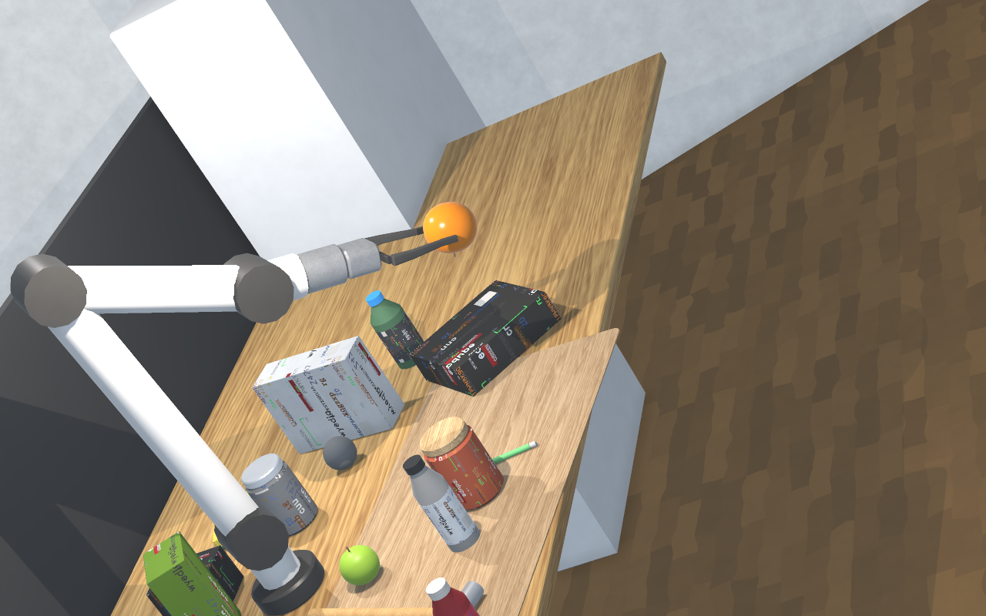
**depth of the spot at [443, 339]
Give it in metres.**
approximately 3.19 m

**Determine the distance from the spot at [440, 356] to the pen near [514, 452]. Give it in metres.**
approximately 0.34 m

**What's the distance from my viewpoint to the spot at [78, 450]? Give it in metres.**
approximately 3.20 m

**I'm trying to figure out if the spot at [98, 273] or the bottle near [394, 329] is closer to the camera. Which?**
the spot at [98, 273]

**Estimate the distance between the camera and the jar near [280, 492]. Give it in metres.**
approximately 2.99 m

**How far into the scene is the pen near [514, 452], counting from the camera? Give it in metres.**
approximately 2.87 m

